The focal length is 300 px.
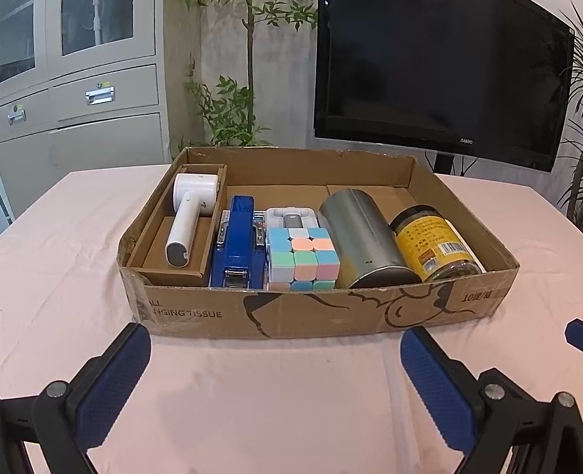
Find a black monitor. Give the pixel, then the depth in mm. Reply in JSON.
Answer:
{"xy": [437, 51], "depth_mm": 733}

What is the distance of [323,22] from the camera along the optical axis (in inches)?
28.32

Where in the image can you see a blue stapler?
(237,241)

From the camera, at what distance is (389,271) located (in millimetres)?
284

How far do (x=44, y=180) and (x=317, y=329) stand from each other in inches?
43.58

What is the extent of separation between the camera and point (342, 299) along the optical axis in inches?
10.52

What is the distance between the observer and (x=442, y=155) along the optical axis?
40.96 inches

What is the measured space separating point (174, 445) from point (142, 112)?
82.1cm

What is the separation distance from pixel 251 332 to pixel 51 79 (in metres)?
0.988

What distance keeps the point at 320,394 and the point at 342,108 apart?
0.830m

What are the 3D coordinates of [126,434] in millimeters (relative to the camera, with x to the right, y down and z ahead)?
(-150, 186, 203)

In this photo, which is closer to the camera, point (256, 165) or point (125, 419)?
point (125, 419)

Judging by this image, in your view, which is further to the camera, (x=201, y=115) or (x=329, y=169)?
(x=201, y=115)

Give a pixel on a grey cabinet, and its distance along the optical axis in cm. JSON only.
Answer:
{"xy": [72, 27], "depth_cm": 55.4}

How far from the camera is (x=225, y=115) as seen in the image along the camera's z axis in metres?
1.041

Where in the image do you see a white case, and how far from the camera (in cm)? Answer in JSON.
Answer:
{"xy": [291, 216], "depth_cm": 36.8}

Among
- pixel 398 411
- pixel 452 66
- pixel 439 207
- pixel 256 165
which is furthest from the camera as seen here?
pixel 452 66

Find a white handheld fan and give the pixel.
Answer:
(187, 216)

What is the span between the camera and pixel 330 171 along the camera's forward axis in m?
0.552

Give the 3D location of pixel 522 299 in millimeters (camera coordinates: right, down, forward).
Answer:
(335, 90, 330)

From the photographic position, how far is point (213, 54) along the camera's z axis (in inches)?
38.00

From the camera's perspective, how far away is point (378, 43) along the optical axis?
29.23 inches

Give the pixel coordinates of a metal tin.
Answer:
(362,238)
